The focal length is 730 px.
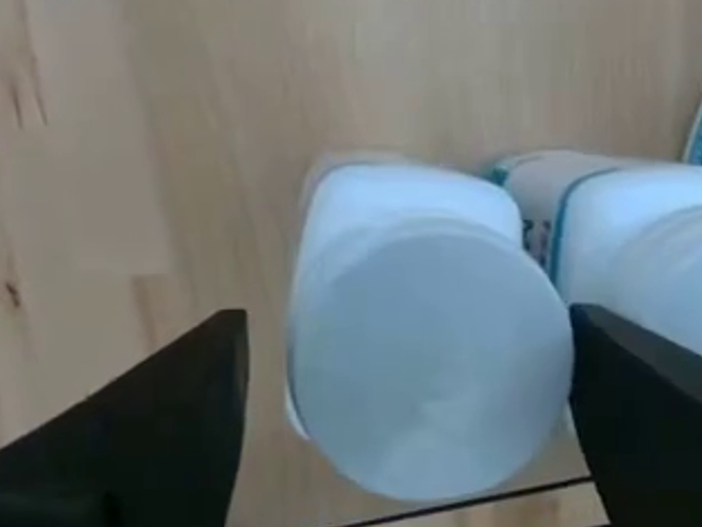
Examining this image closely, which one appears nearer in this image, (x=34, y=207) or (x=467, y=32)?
(x=467, y=32)

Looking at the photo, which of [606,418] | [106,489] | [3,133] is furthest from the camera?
[3,133]

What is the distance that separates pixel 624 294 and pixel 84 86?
262mm

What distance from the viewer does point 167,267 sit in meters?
0.33

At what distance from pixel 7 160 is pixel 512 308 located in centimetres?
27.7

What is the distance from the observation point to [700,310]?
0.10 metres

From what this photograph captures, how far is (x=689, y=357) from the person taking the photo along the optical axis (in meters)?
0.09

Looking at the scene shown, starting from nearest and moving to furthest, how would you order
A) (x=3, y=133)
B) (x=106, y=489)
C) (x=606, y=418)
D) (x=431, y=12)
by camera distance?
(x=106, y=489) → (x=606, y=418) → (x=431, y=12) → (x=3, y=133)

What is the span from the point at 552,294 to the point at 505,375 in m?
0.01

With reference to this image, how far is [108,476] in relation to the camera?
6.2 cm

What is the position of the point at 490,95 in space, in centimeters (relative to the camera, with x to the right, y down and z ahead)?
(3.5, -4.2, 18.0)

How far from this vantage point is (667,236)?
0.11 metres

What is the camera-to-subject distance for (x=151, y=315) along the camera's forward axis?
331 millimetres

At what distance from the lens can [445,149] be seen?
182 millimetres

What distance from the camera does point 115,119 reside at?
31.1 cm

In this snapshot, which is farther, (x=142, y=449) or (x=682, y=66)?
(x=682, y=66)

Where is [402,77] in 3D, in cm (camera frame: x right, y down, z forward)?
(1.3, -4.6, 17.7)

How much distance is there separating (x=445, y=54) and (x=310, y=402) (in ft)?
0.36

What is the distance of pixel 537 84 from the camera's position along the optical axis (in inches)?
7.11

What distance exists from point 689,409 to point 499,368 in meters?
0.03

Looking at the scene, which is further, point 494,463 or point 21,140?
point 21,140

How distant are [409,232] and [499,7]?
10.4cm

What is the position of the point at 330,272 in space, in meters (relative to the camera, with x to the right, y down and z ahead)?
(-0.003, 0.001, 0.096)
